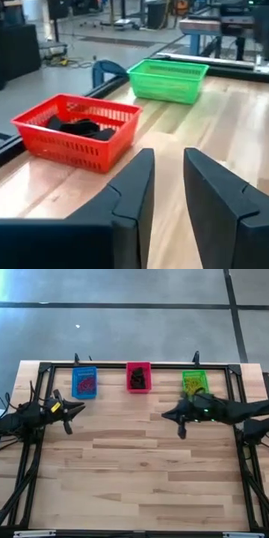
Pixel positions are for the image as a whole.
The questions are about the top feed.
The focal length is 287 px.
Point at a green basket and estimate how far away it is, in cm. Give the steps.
Location: (166, 84)
Opposite edges: (129, 76), (201, 85)
Apparent span = √((201 - 129)² + (85 - 76)²) = 73 px
Physical span ≈ 14.4 cm
Distance from the camera = focal length × physical span / apparent span = 287 × 14.4 / 73 = 56.6 cm
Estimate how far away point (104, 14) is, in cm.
591.4
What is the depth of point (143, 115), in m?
0.529
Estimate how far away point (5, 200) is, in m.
0.323
